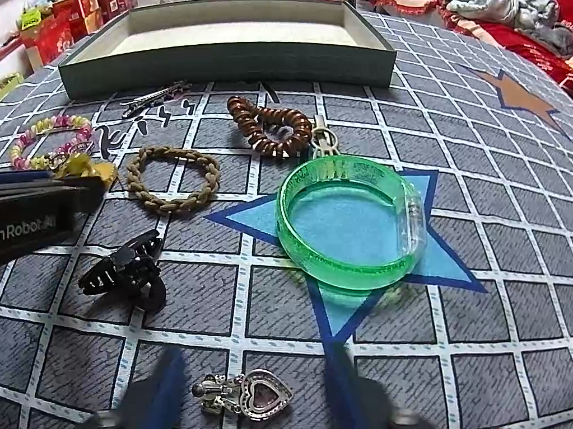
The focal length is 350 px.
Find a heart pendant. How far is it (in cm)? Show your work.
Position in the image: (247, 396)
Endpoints: (199, 401), (292, 391)
Size in pixels = √((292 − 199)² + (401 − 391)²) = 94 px
True size ≈ 3.3 cm
Distance from the camera = focal length × true size ÷ size in pixels = 350 × 3.3 ÷ 94 = 12.3 cm
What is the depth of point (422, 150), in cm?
20.2
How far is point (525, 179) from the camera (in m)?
0.19
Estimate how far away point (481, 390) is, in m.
0.11
